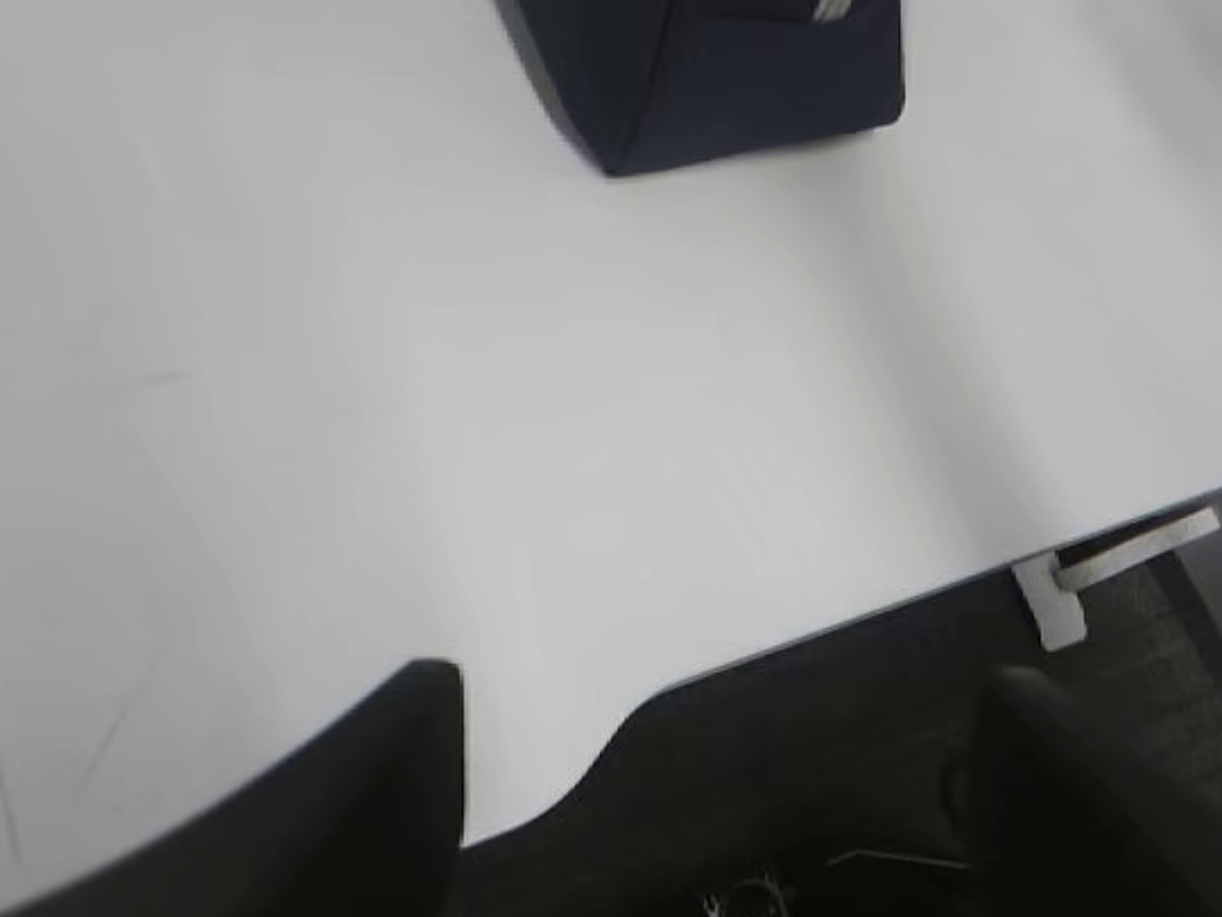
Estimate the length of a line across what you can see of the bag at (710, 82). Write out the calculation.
Real span ≈ 13.8 cm
Edge pixels: (555, 82), (904, 82)
Span in the image = 904 − 555 = 349 px
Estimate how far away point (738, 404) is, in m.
0.422
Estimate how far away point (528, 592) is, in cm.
37.7
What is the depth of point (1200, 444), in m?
0.468
